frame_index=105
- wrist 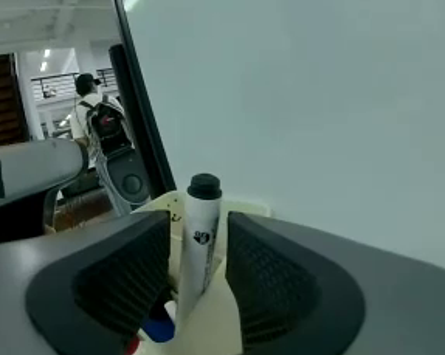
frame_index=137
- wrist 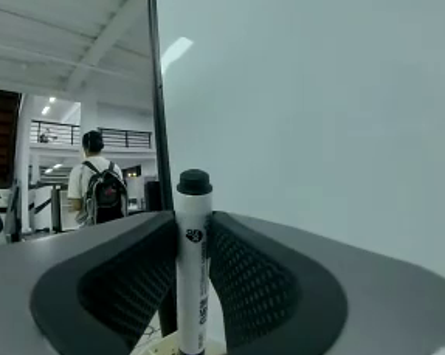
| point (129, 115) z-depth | 3.41 m |
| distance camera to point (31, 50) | 1.89 m |
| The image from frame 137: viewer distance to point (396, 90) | 0.12 m |
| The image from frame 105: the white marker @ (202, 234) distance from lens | 0.11 m |
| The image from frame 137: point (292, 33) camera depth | 0.15 m |
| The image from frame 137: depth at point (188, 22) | 0.22 m |
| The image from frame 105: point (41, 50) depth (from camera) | 2.29 m |
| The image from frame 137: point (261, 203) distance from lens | 0.19 m |
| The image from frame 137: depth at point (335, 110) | 0.14 m |
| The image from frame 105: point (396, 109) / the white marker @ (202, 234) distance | 0.10 m |
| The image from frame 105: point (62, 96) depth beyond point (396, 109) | 2.73 m |
